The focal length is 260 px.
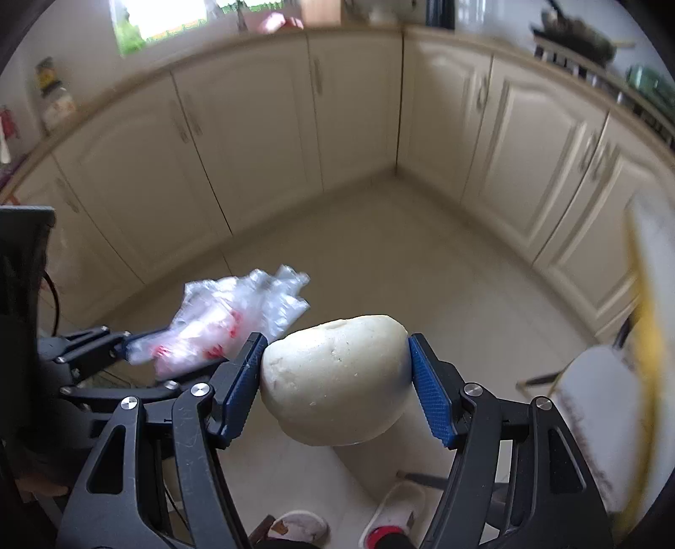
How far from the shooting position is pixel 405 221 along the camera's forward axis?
1009 millimetres

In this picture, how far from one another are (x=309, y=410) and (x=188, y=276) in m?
0.993

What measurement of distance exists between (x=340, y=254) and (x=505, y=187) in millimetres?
648

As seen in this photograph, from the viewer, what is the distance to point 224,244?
0.959 m

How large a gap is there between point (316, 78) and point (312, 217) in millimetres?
559

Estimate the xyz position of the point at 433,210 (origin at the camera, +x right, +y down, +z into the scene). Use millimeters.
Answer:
(424, -256, 1040)

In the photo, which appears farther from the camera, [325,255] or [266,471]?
[325,255]

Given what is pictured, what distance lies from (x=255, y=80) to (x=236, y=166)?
0.293 metres

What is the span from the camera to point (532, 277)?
78.5 cm

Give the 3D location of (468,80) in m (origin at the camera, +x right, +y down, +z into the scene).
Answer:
(0.443, -0.627, 0.604)

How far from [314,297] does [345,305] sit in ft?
0.346

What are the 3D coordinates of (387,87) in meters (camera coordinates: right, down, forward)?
(0.211, -0.729, 0.838)

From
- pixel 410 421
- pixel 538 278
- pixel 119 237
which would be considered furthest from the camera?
pixel 538 278

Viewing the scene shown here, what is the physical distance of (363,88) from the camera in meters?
0.794

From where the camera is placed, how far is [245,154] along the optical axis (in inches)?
29.95

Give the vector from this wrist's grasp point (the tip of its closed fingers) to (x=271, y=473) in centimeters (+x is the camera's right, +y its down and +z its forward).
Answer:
(-15.9, 46.7, 36.3)

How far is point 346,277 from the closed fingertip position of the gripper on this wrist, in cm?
73.3

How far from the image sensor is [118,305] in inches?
31.17

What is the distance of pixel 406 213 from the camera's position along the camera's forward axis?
104.0 cm

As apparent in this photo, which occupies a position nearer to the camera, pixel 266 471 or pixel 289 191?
pixel 266 471

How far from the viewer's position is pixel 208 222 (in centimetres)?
84.9

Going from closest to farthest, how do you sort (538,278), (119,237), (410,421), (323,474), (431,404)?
(431,404), (323,474), (410,421), (119,237), (538,278)

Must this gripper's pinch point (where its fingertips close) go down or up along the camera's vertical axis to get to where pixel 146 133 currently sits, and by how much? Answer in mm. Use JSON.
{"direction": "up", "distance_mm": 419}

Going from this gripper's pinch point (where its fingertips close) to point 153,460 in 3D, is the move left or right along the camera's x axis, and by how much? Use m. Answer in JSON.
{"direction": "left", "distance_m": 0.057}

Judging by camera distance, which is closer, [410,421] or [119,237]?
[410,421]

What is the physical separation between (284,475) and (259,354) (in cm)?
61.2

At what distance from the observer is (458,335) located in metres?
0.699
